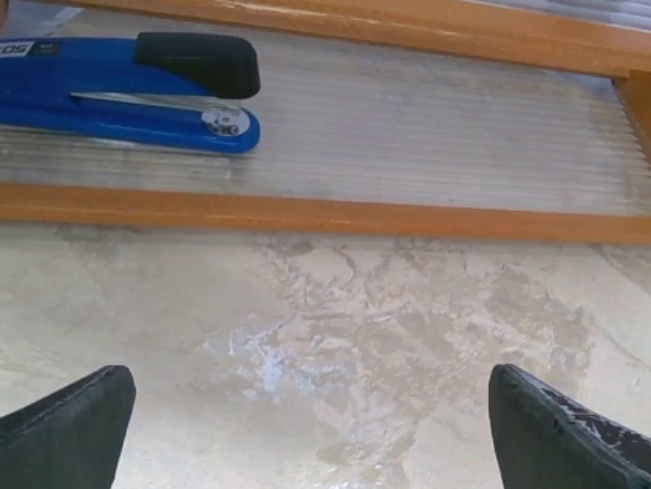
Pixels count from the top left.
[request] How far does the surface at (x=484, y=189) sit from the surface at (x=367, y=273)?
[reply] 0.116 m
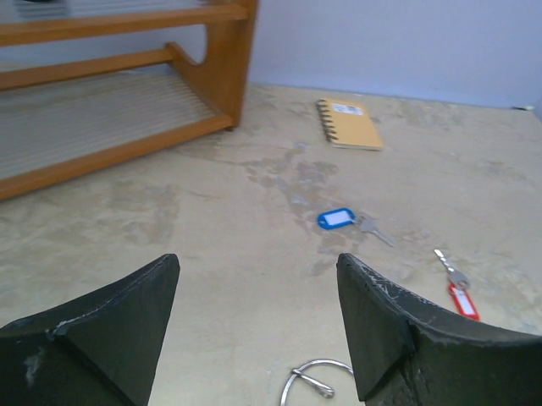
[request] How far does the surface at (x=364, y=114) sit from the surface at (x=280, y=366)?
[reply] 0.400 m
